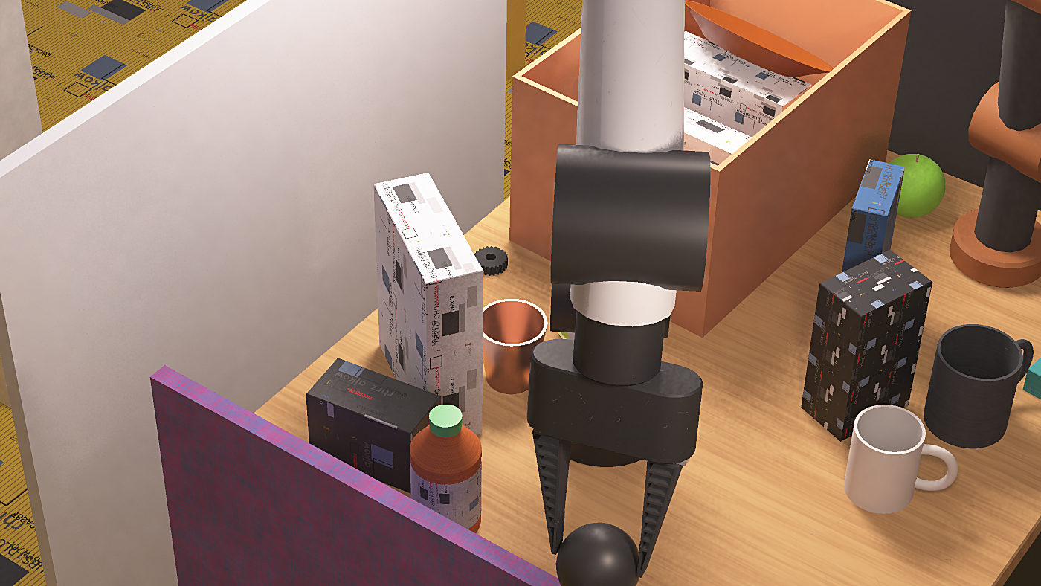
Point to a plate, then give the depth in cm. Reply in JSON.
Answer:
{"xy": [752, 49], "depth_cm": 217.0}

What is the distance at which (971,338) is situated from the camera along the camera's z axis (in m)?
2.033

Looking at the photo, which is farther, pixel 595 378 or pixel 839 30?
pixel 839 30

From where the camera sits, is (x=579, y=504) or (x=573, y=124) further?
(x=573, y=124)

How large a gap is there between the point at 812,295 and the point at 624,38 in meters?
0.744

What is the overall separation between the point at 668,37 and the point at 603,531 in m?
0.397

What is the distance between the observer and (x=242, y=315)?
2429mm

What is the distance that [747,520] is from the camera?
1.941 metres

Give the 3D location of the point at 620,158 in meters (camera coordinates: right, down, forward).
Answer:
(0.072, -0.097, 1.465)

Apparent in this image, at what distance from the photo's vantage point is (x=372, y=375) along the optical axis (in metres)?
1.965

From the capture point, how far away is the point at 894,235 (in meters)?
2.279

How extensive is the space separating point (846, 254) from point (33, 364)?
0.856m

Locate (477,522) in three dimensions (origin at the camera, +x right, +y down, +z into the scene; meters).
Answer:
(-0.040, 0.217, 1.916)

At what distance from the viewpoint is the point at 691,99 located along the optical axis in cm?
225.4

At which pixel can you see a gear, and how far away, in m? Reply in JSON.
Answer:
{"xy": [492, 260], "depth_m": 2.214}

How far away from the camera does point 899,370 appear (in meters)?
2.015

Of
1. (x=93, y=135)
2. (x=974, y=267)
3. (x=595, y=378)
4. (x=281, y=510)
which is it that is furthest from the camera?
(x=974, y=267)

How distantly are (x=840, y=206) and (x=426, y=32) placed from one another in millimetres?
575

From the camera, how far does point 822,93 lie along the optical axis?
6.968ft
